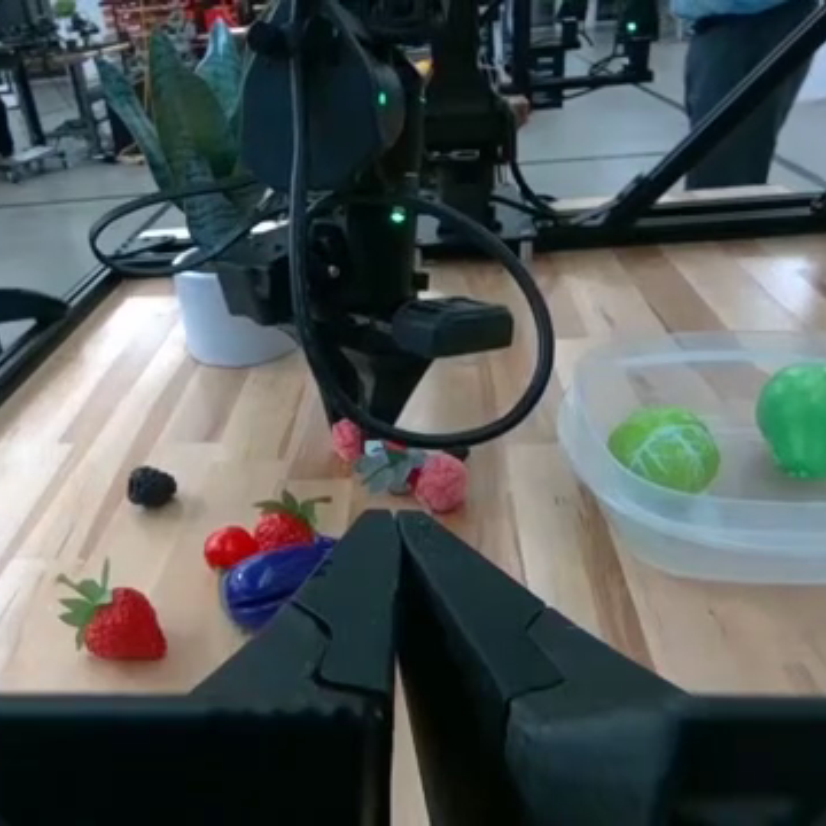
**Tapping the strawberry near (111, 616) on its left side as the camera sees it: will that move the strawberry near (111, 616) away from the purple eggplant near (265, 577)?**
No

**On a centred gripper, which side is a bumper pad against the strawberry near (111, 616) least needed, right or left?**
Right

**If the gripper shifted slightly left, as seen from its camera, would its distance to the purple eggplant near (265, 577) become larger or smaller?**
Smaller

